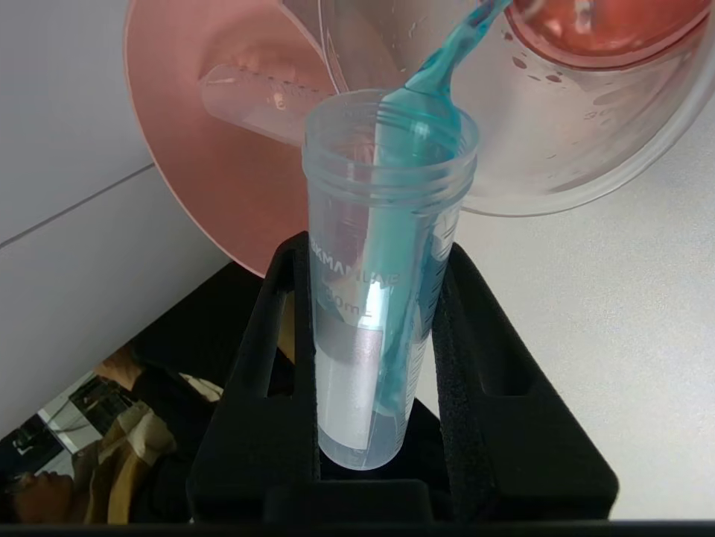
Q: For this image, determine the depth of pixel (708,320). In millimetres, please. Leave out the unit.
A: 216
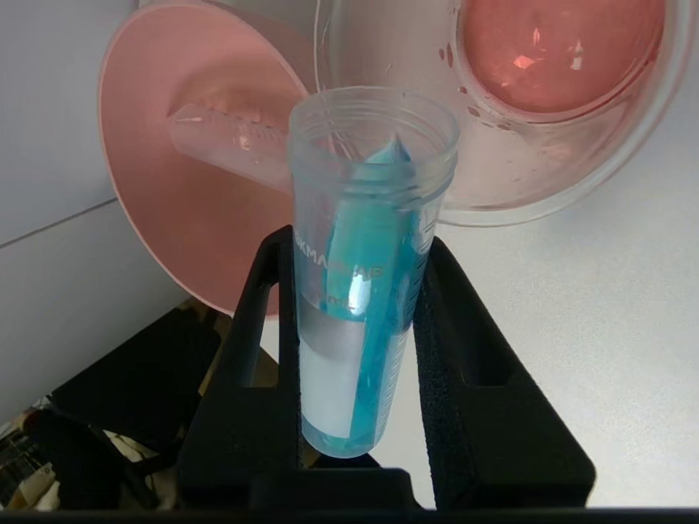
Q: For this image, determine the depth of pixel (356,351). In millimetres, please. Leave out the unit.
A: 114
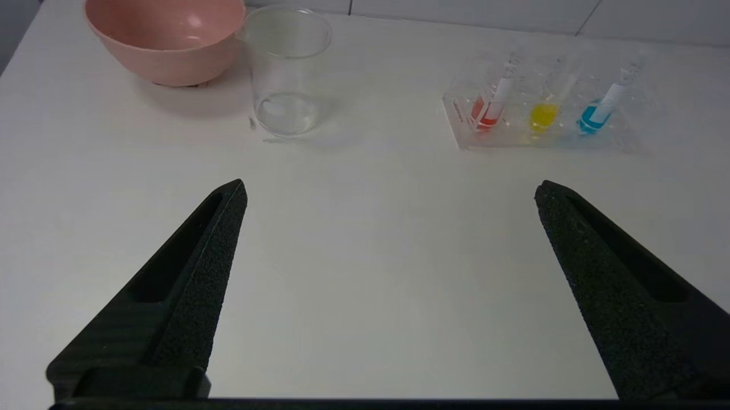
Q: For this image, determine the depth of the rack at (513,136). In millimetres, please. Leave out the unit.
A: 447
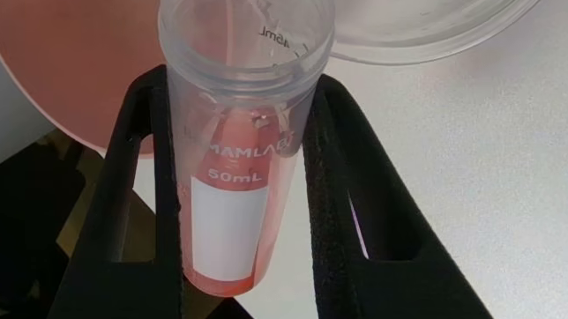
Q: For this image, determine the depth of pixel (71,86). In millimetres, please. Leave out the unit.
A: 269
